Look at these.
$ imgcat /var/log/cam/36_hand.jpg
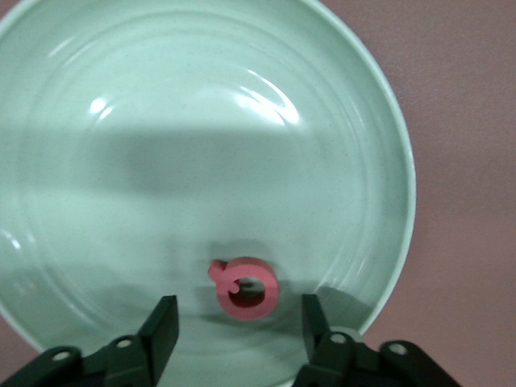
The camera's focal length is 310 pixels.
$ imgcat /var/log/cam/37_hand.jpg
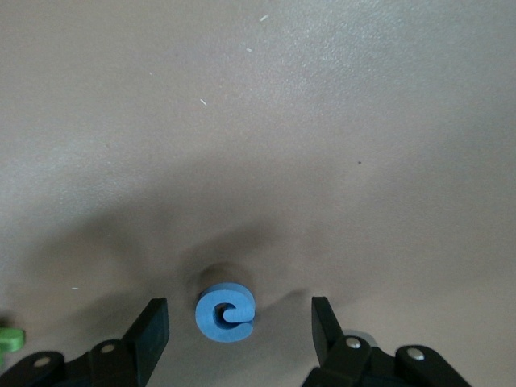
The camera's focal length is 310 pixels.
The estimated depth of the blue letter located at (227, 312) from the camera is 164 millimeters.
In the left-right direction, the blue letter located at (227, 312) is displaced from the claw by 6 millimeters left.
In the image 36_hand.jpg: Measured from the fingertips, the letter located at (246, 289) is 12 millimeters away.
